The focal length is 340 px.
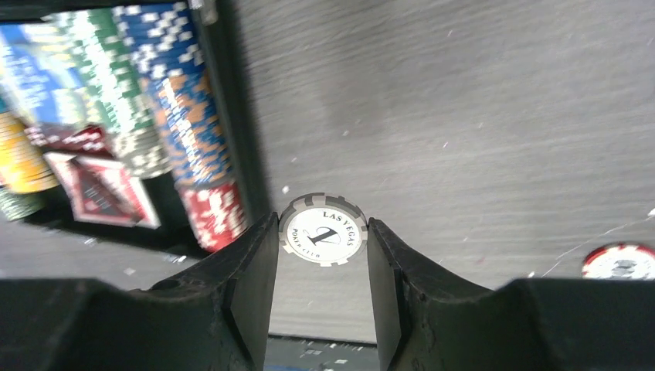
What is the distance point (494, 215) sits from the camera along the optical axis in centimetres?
21.5

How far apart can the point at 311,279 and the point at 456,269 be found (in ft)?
0.417

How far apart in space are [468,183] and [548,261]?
81 millimetres

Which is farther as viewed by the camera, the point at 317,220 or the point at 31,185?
the point at 31,185

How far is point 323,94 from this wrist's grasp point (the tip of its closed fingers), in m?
0.090

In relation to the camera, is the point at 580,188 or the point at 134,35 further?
the point at 580,188

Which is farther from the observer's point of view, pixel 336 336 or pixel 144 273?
pixel 144 273

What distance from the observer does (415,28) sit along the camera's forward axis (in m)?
0.168

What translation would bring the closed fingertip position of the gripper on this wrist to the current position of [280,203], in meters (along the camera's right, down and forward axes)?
(-0.035, -0.004, 0.113)

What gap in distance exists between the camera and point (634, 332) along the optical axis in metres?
0.031

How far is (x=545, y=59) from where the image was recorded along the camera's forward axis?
159mm

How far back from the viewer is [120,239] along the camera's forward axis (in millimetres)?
293

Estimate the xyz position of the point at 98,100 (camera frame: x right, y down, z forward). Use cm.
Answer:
(-13.4, -5.0, 19.2)

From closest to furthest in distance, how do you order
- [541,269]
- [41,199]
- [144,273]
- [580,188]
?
[580,188], [541,269], [41,199], [144,273]

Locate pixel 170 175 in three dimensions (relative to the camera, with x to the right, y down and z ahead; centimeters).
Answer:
(-12.7, -0.9, 26.6)

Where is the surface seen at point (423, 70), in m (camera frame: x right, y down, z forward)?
(0.050, -0.062, 0.178)

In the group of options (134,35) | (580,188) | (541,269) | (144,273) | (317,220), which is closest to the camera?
(317,220)

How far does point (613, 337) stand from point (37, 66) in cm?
29.1

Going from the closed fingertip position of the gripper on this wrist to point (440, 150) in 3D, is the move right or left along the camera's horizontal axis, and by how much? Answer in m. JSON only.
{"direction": "right", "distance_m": 0.070}

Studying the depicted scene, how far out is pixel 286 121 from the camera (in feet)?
0.721

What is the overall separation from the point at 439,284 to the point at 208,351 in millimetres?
50

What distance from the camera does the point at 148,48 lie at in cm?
16.4

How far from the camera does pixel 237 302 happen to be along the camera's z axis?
0.259 feet

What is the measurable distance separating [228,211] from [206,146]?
50 mm

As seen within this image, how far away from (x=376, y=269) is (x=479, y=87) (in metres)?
0.119

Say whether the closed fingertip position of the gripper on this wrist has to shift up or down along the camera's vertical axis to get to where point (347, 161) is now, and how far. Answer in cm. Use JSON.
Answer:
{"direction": "up", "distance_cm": 3.3}

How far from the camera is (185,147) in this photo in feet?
0.640
